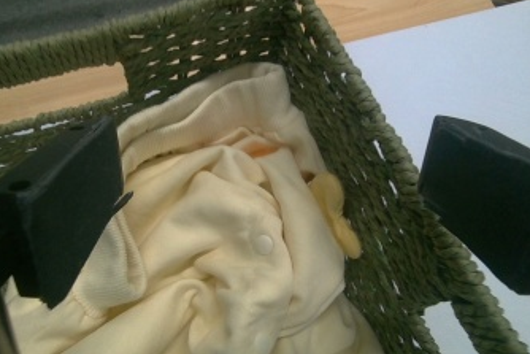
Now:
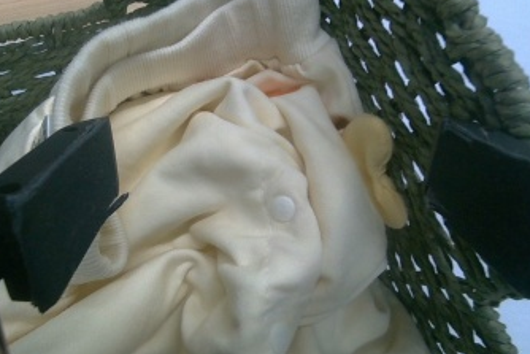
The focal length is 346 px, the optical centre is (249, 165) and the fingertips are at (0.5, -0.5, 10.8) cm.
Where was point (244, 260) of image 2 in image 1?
[235, 285]
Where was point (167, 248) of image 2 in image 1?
[177, 278]
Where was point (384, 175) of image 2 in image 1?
[342, 217]
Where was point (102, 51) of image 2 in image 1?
[129, 131]
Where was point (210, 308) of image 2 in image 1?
[210, 325]
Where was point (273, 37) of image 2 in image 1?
[256, 112]
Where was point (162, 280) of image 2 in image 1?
[173, 303]
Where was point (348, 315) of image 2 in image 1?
[321, 330]
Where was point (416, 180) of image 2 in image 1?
[364, 220]
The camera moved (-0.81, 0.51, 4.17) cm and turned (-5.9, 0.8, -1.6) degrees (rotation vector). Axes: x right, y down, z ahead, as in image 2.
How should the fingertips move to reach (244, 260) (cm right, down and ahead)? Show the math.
Same point in image 1: (235, 285)
Lens distortion: small
With the camera's turn undone = (235, 285) rotated by (5.9, -0.8, 1.6) degrees = (228, 246)
Parallax in x = 228 − 244 = -16 px
Pixels from centre = 228 − 249 = -21 px
Depth = (focal length × move right − pixels from centre × move ahead) ÷ parallax = (346 × (-0.81) − (-21) × 4.17) ÷ (-16) = (-280.26 − (-87.57)) ÷ (-16) = -192.69 ÷ (-16) = 12.0 cm
Right of the camera = (x − centre x) × depth ÷ focal length = (244 − 249) × 12.0 ÷ 346 = -0.2 cm
Down from the camera = (y − centre y) × depth ÷ focal length = (260 − 165) × 12.0 ÷ 346 = 3.3 cm
From the fingertips = (right, down, depth) − fingertips = (-0.2, 3.3, 12.0) − (0.5, -0.5, 10.8) = (-0.7, 3.8, 1.2) cm
Would the fingertips close on that exact spot? no
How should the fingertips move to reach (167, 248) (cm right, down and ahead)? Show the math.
Same point in image 1: (177, 278)
Lens distortion: small
With the camera's turn undone = (177, 278) rotated by (5.9, -0.8, 1.6) degrees = (171, 238)
Parallax in y = 238 − 248 = -10 px
Pixels from centre = 238 − 165 = 73 px
Depth = (focal length × move down − pixels from centre × move ahead) ÷ parallax = (346 × 0.51 − 73 × 4.17) ÷ (-10) = (176.46 − 304.41) ÷ (-10) = -127.95 ÷ (-10) = 12.8 cm
Right of the camera = (x − centre x) × depth ÷ focal length = (167 − 249) × 12.8 ÷ 346 = -3.0 cm
Down from the camera = (y − centre y) × depth ÷ focal length = (248 − 165) × 12.8 ÷ 346 = 3.1 cm
From the fingertips = (right, down, depth) − fingertips = (-3.0, 3.1, 12.8) − (0.5, -0.5, 10.8) = (-3.5, 3.6, 2.0) cm
Would the fingertips close on that exact spot? no
